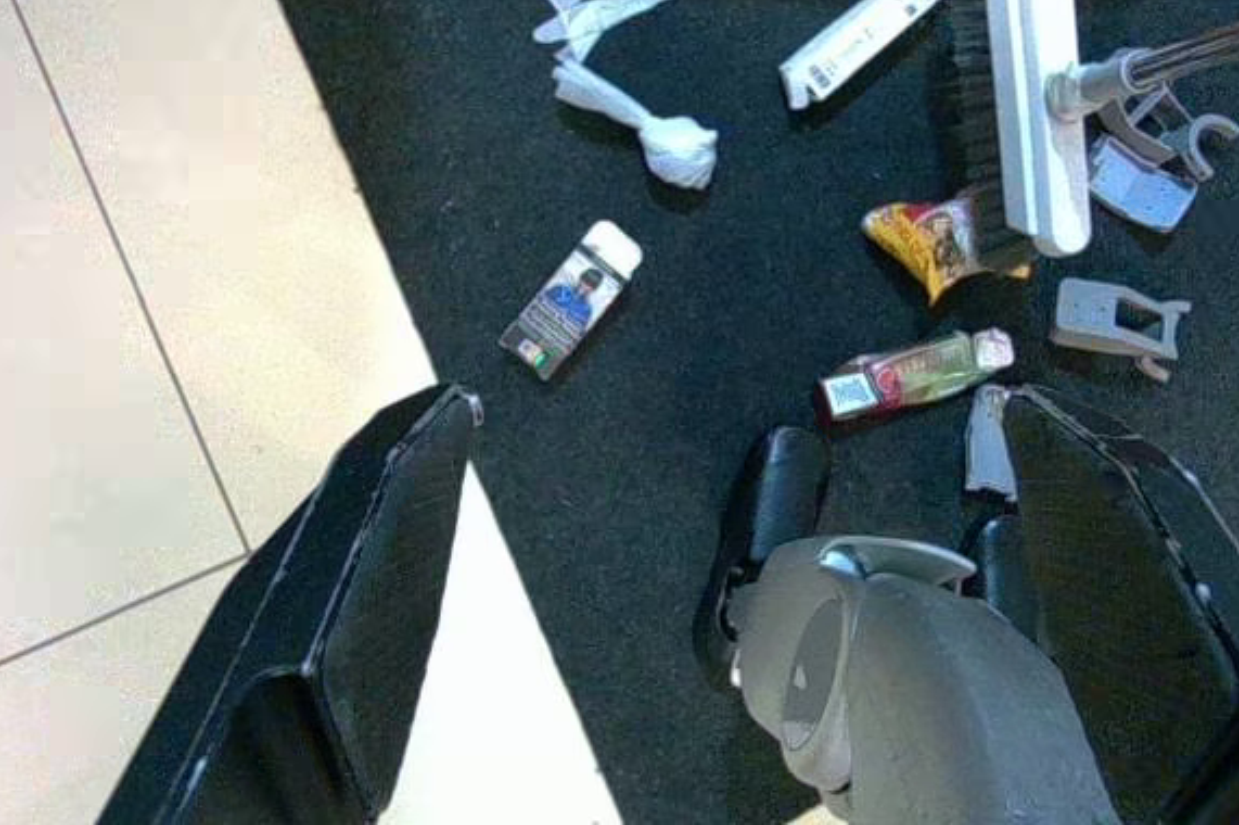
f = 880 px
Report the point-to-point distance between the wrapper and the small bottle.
Straight line: 269 millimetres.
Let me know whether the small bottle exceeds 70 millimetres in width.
No.
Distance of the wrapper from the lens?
Its depth is about 660 millimetres.
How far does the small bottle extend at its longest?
125 millimetres or so.
